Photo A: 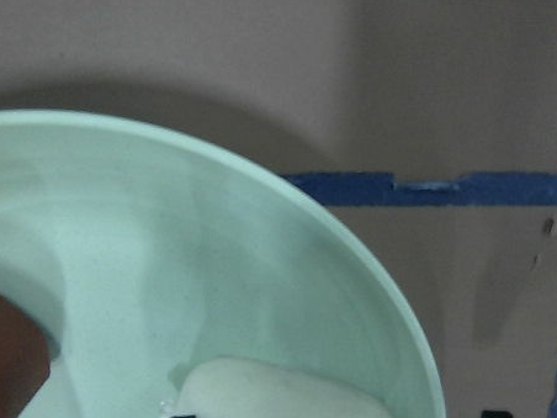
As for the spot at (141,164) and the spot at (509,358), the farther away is the spot at (509,358).
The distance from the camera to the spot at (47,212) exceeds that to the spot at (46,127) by 2.6 cm.
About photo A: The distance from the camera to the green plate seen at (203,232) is 15.8 cm.
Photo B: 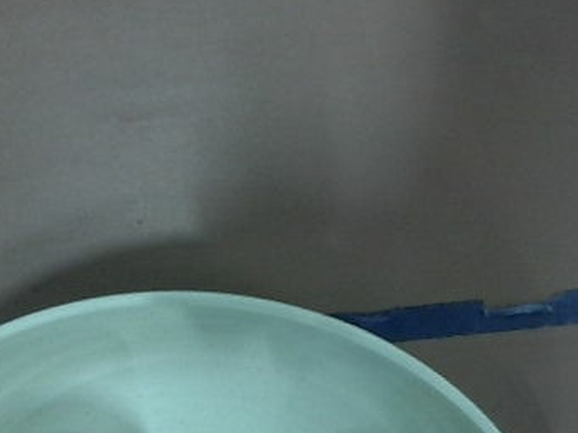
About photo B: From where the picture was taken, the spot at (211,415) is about 21.4 cm away.
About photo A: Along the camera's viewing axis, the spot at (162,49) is 14.9 cm out.
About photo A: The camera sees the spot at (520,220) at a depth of 16.6 cm.
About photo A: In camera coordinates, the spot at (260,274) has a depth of 16.3 cm.
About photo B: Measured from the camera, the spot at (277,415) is 21.3 cm away.
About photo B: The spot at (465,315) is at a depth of 20.9 cm.
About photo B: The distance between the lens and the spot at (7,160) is 20.6 cm.
